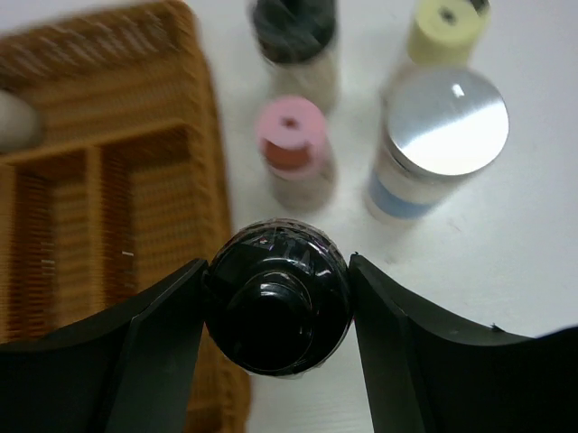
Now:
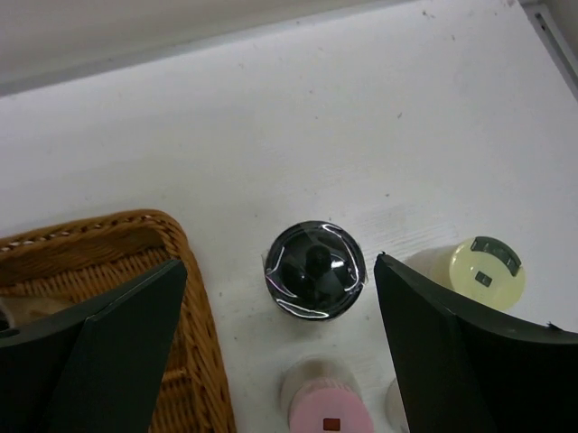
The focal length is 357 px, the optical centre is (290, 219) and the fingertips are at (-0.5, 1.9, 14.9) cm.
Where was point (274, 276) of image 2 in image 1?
[258, 13]
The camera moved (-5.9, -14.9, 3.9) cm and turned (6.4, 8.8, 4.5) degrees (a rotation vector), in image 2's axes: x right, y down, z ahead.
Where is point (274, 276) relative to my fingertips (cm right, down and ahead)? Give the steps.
In image 1: (258, 13)
Lens distortion: small
Without the rotation = (258, 13) rotated by (-6.4, -8.8, -4.5) degrees = (191, 63)
Shift in y = 63 - 276 = -213 px
Pixels from centre = 63 - 219 = -156 px
Depth = (focal length * move down - pixels from centre * move ahead) / shift = (357 * (-14.9) - (-156) * 3.9) / (-213) = (-5319.3 - (-608.4)) / (-213) = -4710.9 / (-213) = 22.1 cm
Right of the camera = (x - centre x) * depth / focal length = (274 - 290) * 22.1 / 357 = -1.0 cm
Down from the camera = (y - centre y) * depth / focal length = (276 - 219) * 22.1 / 357 = 3.5 cm
From the fingertips = (right, down, depth) - fingertips = (-1.0, 3.5, 22.1) - (-0.5, 1.9, 14.9) = (-0.5, 1.6, 7.2) cm
Is that point where the fingertips would close? no
